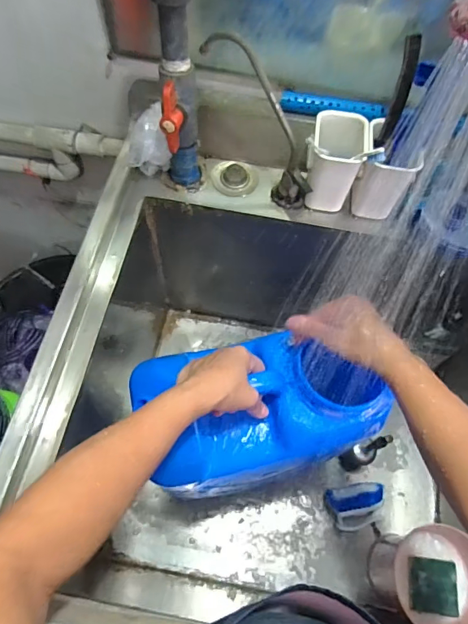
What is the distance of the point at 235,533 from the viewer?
0.811 meters

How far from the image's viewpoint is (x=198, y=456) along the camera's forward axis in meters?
0.500

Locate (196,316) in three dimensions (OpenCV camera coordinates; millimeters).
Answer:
(-87, 11, 994)

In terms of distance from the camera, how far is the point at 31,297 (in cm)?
100.8

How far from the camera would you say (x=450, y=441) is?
38.3cm

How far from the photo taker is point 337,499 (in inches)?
30.49

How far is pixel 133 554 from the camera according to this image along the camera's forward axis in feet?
2.541

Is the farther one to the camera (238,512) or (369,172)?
(238,512)

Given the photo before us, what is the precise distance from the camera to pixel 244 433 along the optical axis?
0.531m

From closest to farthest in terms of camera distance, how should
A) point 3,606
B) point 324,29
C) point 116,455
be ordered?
point 3,606, point 116,455, point 324,29

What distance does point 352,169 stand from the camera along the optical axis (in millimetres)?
575

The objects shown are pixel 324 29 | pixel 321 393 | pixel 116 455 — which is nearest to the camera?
pixel 116 455

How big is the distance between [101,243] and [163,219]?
18.88 inches

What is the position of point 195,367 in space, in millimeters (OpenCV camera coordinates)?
(-42, 62, 480)

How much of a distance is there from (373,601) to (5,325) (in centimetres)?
94.5

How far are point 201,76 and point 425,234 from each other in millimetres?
422

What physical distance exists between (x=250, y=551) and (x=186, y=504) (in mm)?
144

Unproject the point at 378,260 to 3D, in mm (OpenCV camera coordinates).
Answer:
(241, -86, 721)

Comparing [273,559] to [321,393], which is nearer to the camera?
[321,393]

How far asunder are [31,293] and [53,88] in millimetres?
454

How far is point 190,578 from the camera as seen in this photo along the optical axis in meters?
0.767

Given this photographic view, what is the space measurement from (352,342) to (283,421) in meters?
0.138

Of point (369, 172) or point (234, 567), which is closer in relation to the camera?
point (369, 172)
